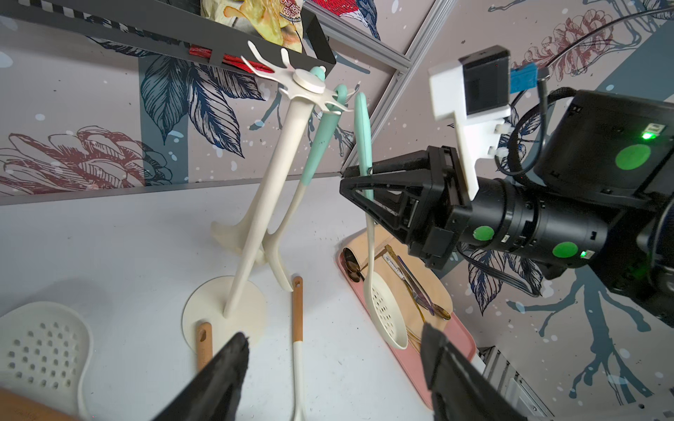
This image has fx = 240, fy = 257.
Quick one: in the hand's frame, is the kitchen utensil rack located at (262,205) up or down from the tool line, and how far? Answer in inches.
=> You'd move 1.2 inches down.
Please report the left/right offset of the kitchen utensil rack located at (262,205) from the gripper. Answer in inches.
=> Should be 3.2 inches left.
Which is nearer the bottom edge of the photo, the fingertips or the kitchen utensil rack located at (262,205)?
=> The fingertips are closer to the bottom edge than the kitchen utensil rack located at (262,205).
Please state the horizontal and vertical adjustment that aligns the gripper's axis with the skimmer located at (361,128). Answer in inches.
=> It's 0.9 inches right and 2.0 inches up.
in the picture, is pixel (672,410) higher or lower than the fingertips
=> Pixel (672,410) is lower in the picture.
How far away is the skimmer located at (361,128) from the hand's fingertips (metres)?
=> It's 0.157 metres.
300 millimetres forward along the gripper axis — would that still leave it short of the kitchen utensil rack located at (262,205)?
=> no
